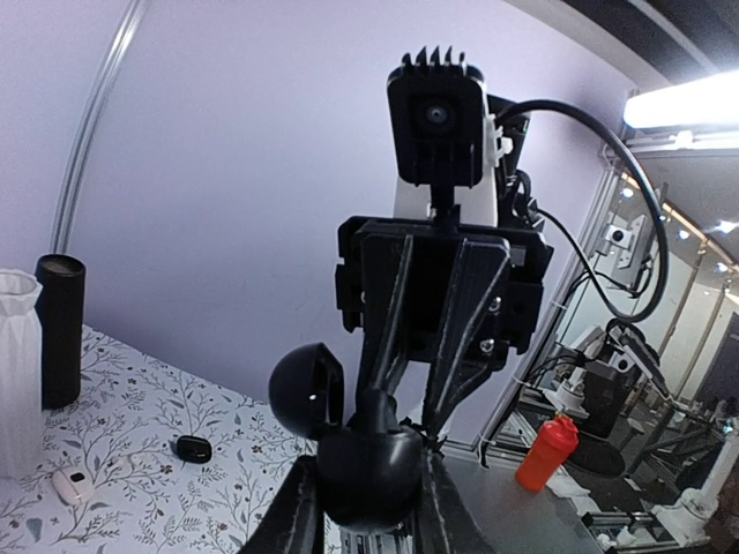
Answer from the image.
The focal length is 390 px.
Prompt: How far off is the spot at pixel column 642, row 282 from whoever took this picture? A rough figure will do.
Response: About 55 cm

Prompt: Measure the spot at pixel column 617, row 268 to the spot at pixel column 266, row 194, straight line. A rough figure will do.
Response: About 72 cm

Prompt: Say which is more distant from the camera: the spot at pixel column 617, row 268 or the spot at pixel column 245, row 435.
Response: The spot at pixel column 617, row 268

Prompt: How far back from the lens is the spot at pixel column 143, row 262? A rough figure will do.
Response: About 69 cm

Prompt: Do you think the spot at pixel column 648, row 277 or the spot at pixel column 266, row 194 is closer to the camera?
Response: The spot at pixel column 648, row 277

Prompt: i need the depth for the spot at pixel column 438, row 504
A rough figure will do.
Response: About 7 cm

Prompt: If I drew a straight line from the spot at pixel column 245, row 435 to the spot at pixel column 648, row 277, how long would it be? A rough figure will do.
Response: About 71 cm

Prompt: how far apart the spot at pixel column 143, row 262 and the spot at pixel column 642, row 282
A rough figure will do.
Response: About 91 cm

